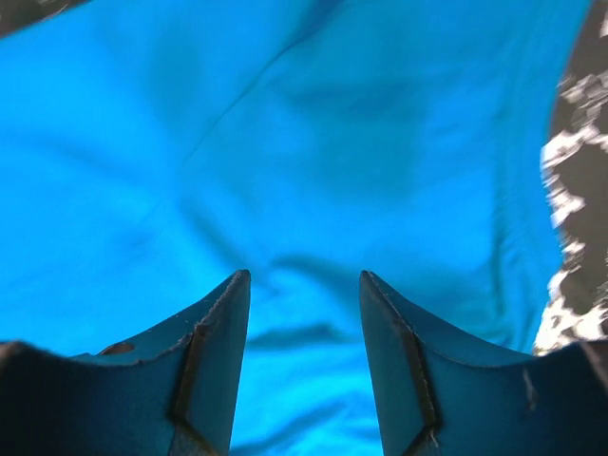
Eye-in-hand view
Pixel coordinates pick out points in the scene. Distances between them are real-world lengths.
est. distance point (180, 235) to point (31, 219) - 3.4 inches
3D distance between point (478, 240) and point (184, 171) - 6.3 inches
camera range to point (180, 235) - 8.3 inches
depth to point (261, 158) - 7.4 inches
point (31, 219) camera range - 8.3 inches
